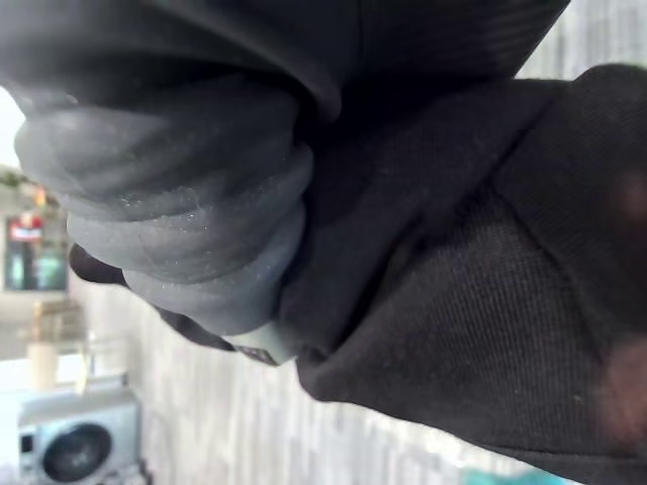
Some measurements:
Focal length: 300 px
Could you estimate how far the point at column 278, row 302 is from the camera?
Close to 7.2 centimetres.

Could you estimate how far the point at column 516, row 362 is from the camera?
Close to 6.2 centimetres.

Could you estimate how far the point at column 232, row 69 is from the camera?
Close to 5.6 centimetres.

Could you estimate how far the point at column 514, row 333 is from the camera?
Close to 6.2 centimetres.

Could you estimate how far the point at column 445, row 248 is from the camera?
Close to 6.1 centimetres.

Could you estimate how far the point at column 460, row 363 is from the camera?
Close to 6.3 centimetres.

